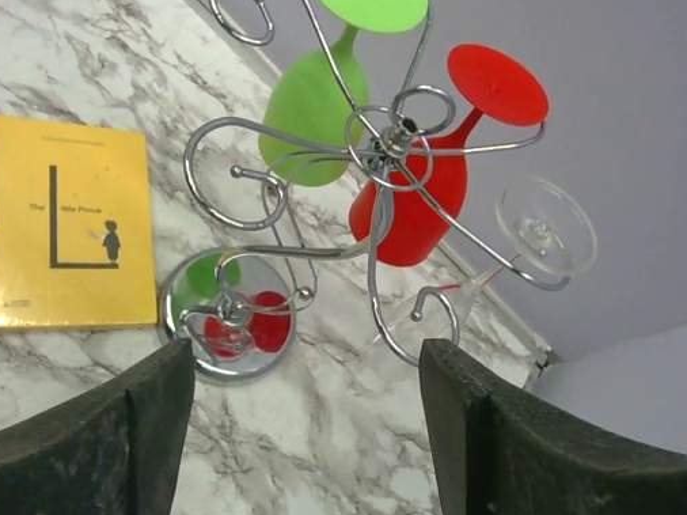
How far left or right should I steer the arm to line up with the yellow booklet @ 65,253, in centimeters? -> Something like 23.9 cm to the left.
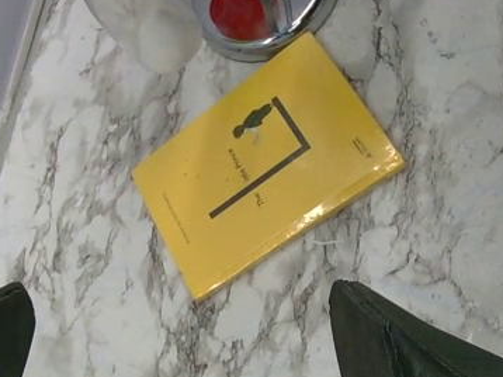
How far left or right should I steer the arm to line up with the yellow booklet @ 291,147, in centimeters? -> Something like 8.2 cm to the right.
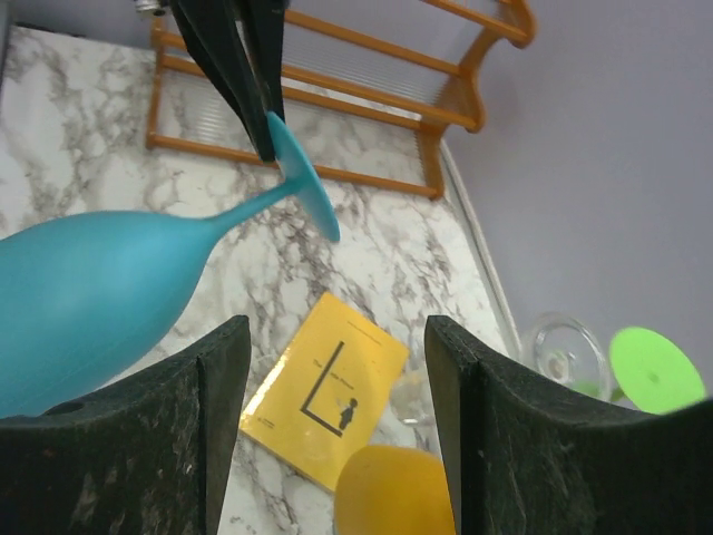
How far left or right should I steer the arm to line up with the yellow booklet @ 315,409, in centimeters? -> Something like 4.3 cm to the left.
